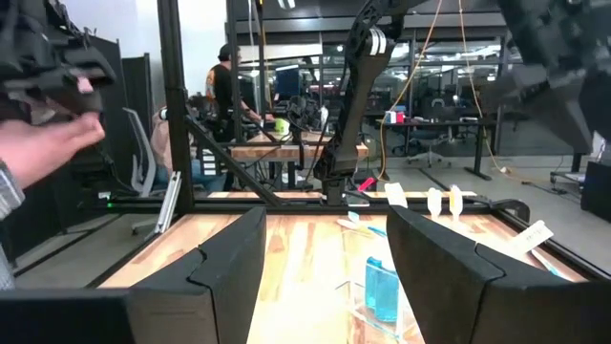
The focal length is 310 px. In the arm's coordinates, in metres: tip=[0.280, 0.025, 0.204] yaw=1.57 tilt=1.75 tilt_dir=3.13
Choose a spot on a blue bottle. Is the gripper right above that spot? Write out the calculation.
Blue bottle: pixel (374, 263)
Spot straight below the gripper: below the picture
Offset right in the picture ≈ 0.071 m
Offset up in the picture ≈ 0.257 m
Picture right, in the arm's axes = (cos(yaw), sin(yaw)) = (cos(1.57), sin(1.57)) = (0.001, 1.000)
Picture up, in the arm's axes = (-sin(yaw), cos(yaw)) = (-1.000, 0.001)
Move = offset right * picture right + offset up * picture up = 0.071 * (0.001, 1.000) + 0.257 * (-1.000, 0.001) = (-0.257, 0.071) m
New position = tip + move = (0.280, 0.025) + (-0.257, 0.071) = (0.023, 0.096) m
Distance to move = sqrt((-0.257)^2 + 0.071^2) = 0.267 m
Lined up (within 0.02 m)? 0.267 >= 0.02, so no
